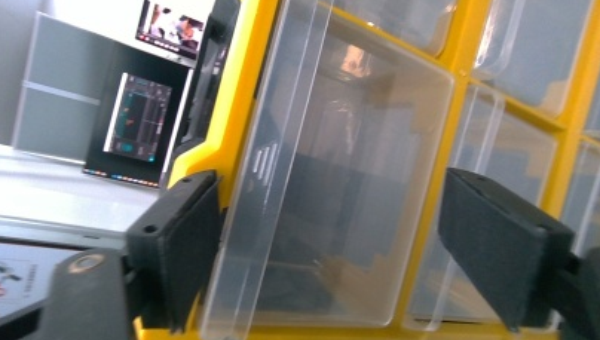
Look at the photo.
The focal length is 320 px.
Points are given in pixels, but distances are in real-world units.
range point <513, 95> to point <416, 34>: 0.07 meters.
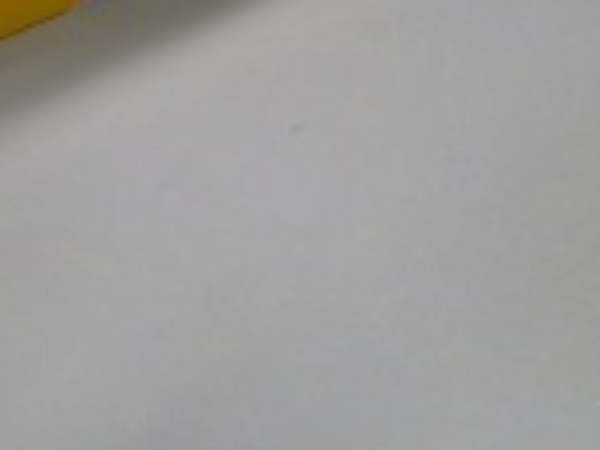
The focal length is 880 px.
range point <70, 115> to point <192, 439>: 0.12 meters.
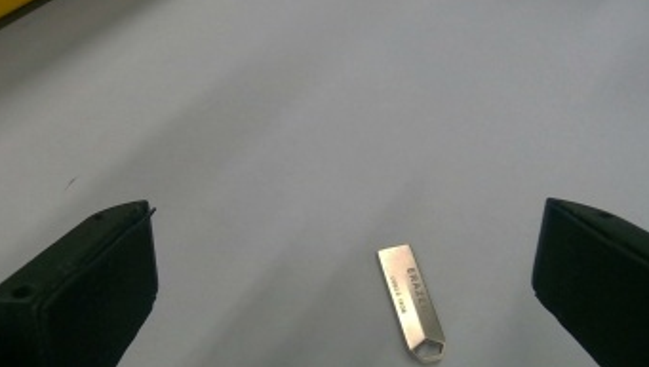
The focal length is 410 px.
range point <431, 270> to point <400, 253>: 0.01 meters.
